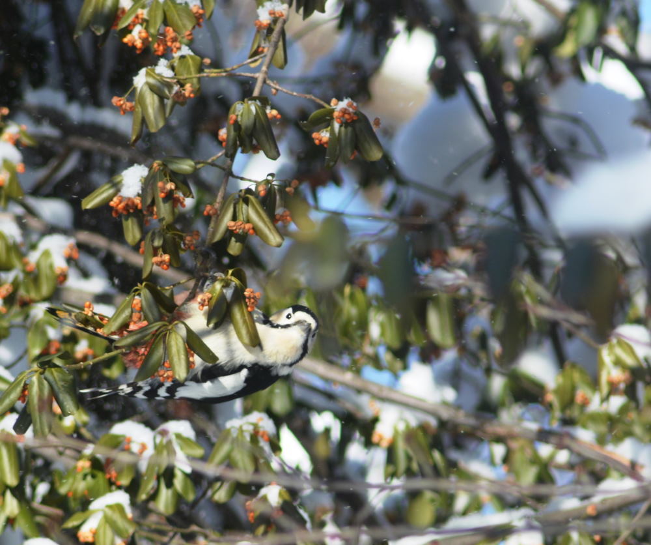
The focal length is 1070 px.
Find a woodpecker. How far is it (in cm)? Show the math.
Location: (232, 357)
Edge pixels: (81, 390), (316, 338)
Size in the image = √((316 − 81)² + (390 − 338)²) = 241 px
Physical size ≈ 22.2 cm
Distance from the camera = focal length × physical size / size in the image = 1070 × 22.2 / 241 = 98.6 cm
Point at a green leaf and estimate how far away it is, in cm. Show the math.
Location: (243, 319)
Edge pixels: (235, 286), (251, 345)
Size in the image = √((251 − 235)² + (345 − 286)²) = 61 px
Physical size ≈ 5.1 cm
Distance from the camera = focal length × physical size / size in the image = 1070 × 5.1 / 61 = 89.5 cm
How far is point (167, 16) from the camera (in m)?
0.969
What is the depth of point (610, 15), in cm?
130.9
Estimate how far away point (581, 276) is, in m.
0.831
